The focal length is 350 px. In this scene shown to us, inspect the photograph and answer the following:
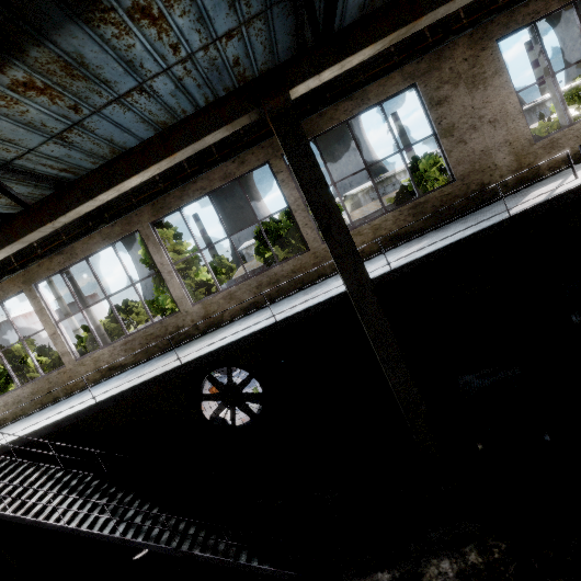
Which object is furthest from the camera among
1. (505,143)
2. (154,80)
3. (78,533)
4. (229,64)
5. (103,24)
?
(505,143)

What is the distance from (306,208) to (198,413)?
265 inches

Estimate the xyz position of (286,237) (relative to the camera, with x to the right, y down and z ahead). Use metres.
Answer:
(-0.30, -3.60, 23.72)

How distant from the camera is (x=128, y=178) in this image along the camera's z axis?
6.44 metres

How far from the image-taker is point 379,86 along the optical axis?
8.90 meters

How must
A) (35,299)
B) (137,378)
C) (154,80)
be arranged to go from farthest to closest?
1. (35,299)
2. (137,378)
3. (154,80)

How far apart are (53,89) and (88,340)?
194ft

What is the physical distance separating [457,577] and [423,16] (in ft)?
28.6

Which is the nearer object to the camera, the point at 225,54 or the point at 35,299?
the point at 225,54

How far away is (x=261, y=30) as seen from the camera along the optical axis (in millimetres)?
7125

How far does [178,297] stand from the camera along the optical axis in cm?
992

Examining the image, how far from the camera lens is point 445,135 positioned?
29.6 ft

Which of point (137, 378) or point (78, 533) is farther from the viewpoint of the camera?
point (137, 378)

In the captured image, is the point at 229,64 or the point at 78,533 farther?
the point at 229,64

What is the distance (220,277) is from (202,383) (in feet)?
61.0

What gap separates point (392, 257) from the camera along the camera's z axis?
27.5 feet

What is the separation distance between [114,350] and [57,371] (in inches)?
79.4

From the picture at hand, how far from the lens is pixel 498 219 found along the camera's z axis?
278 inches

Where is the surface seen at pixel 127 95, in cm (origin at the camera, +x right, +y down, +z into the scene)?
(-335, -399, 703)

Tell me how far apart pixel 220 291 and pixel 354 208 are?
5315cm

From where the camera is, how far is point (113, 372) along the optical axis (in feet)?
34.0

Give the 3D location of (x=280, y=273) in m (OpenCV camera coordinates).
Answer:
(-0.30, -0.47, 9.72)

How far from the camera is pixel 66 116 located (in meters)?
6.71
